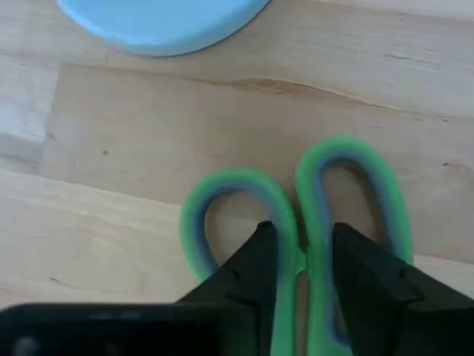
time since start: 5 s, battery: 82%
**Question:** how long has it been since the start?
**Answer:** 5 seconds

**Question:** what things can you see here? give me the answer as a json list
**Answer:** ["scissors", "round blue object", "wooden surface", "black gripper"]

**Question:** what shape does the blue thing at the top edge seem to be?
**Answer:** round, like a disc

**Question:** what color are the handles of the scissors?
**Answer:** green

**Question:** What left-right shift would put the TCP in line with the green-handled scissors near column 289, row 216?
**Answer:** Roughly 0.2cm left for the green-handled scissors near column 289, row 216.

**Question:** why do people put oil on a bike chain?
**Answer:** it cuts down friction and helps stop the chain from rusting.

